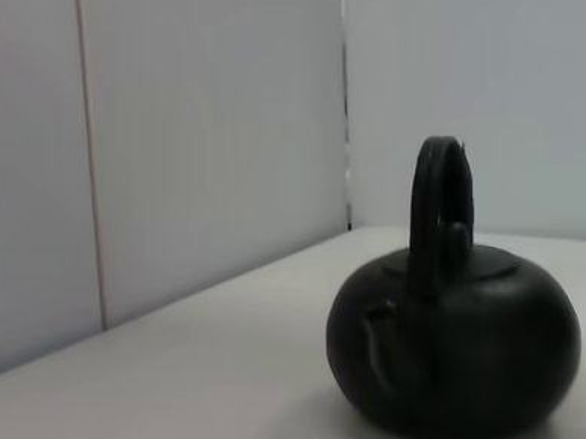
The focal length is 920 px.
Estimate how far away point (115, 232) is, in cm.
71.2
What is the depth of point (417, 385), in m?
0.434
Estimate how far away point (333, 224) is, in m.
0.997
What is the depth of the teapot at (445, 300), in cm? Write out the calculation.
True size: about 11.7 cm
Endpoints: (374, 259), (574, 373)
Apparent size = sqrt((574 - 374)^2 + (373 - 259)^2) = 230 px
Distance = focal length * true size / apparent size = 920 * 11.7 / 230 = 46.8 cm
